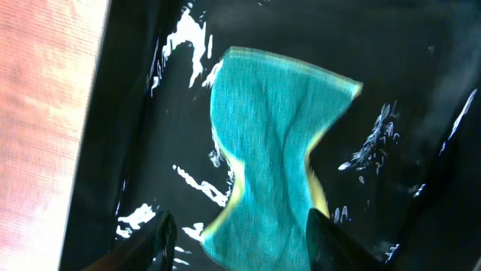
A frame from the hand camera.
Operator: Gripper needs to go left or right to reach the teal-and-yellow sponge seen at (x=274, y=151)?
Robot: Right
